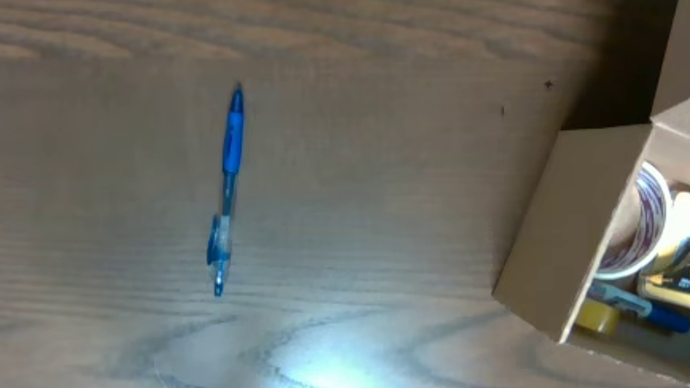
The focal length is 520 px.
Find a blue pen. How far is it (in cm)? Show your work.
Pixel: (221, 240)
Endpoints: (215, 294), (235, 87)
Apparent size = √((235 - 215)² + (294 - 87)²) = 208 px
Physical size ≈ 14.5 cm
Depth = focal length × physical size / apparent size = 520 × 14.5 / 208 = 36.2 cm
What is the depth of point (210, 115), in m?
0.353
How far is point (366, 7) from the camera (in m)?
0.349
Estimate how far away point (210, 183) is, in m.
0.361
